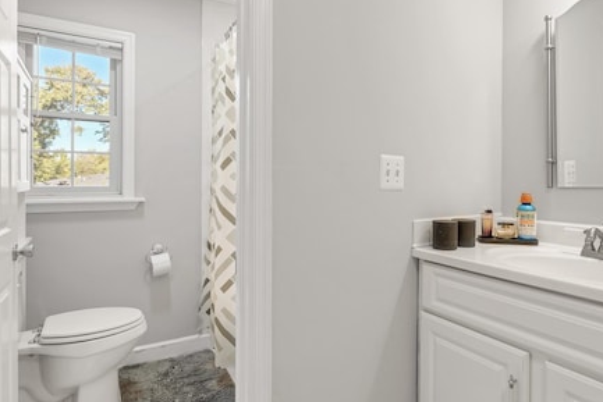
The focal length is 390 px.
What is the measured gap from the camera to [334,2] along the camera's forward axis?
1.24 m

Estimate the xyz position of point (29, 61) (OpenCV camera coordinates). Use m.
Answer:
(-1.60, -0.83, 2.40)

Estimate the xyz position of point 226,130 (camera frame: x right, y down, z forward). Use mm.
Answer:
(-423, -409, 2252)

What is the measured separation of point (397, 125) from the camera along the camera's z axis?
4.50 ft

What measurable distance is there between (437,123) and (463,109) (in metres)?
0.18

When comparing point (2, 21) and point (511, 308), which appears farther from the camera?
point (2, 21)

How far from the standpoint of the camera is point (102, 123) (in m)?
2.61

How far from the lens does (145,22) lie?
257 centimetres

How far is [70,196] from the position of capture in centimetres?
248

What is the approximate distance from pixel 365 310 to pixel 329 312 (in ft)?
0.46

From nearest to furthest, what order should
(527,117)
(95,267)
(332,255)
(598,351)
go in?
1. (598,351)
2. (332,255)
3. (527,117)
4. (95,267)

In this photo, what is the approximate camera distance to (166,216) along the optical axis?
8.81 ft

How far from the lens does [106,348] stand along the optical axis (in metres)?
1.88

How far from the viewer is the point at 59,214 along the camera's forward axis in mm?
2399

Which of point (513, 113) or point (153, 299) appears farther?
point (153, 299)

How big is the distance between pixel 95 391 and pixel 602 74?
2.57 meters

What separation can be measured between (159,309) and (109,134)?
1.20 meters

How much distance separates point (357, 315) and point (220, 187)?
4.16 ft

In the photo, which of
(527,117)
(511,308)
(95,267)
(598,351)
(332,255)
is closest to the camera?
(598,351)

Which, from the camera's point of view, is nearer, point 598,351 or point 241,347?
point 598,351

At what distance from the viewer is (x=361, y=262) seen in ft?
4.29

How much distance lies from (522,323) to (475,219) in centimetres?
61

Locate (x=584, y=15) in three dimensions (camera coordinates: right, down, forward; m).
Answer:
(1.11, -0.72, 1.42)
